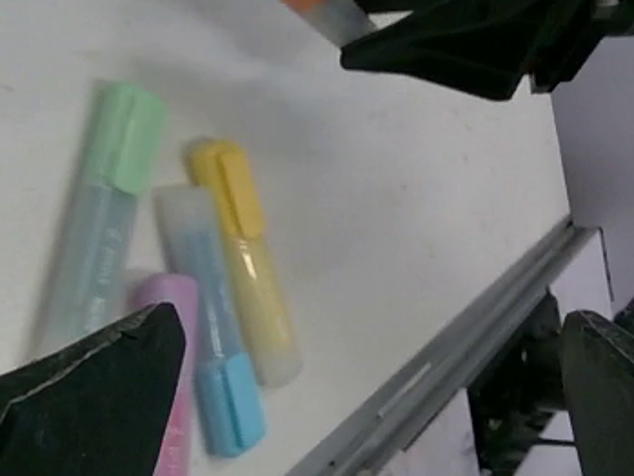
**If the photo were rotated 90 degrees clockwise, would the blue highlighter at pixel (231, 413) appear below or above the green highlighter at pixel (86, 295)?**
below

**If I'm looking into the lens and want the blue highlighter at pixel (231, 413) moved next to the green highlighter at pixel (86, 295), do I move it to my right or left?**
right

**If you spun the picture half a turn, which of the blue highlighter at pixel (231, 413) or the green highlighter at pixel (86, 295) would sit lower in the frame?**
the green highlighter

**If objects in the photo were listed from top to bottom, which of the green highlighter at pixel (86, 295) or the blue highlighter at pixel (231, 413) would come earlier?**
the green highlighter

